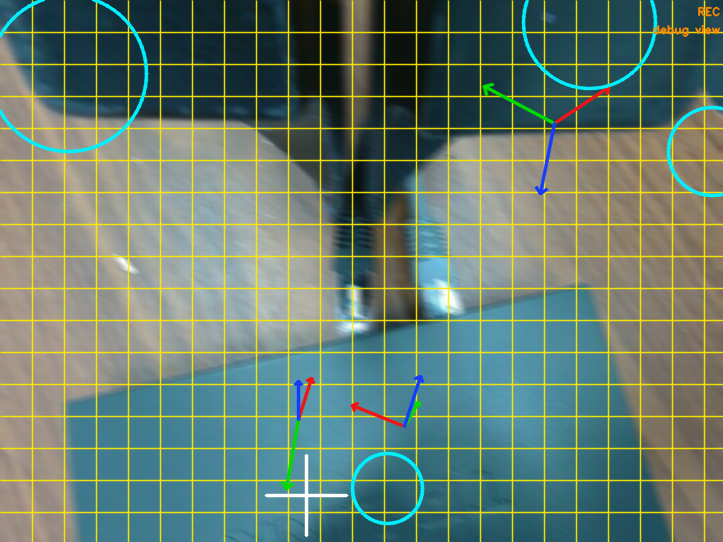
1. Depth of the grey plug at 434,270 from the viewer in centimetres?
14.2 centimetres
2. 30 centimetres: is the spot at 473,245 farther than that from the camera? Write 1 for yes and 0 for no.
0
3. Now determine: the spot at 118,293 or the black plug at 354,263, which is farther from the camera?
the spot at 118,293
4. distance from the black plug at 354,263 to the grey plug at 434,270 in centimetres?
2.6 centimetres
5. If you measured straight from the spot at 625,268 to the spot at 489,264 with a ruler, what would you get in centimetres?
4.8 centimetres
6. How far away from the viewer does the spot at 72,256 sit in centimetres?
16.2 centimetres
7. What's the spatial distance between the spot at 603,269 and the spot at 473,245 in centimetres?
4.7 centimetres
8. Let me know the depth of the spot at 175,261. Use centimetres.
16.0 centimetres
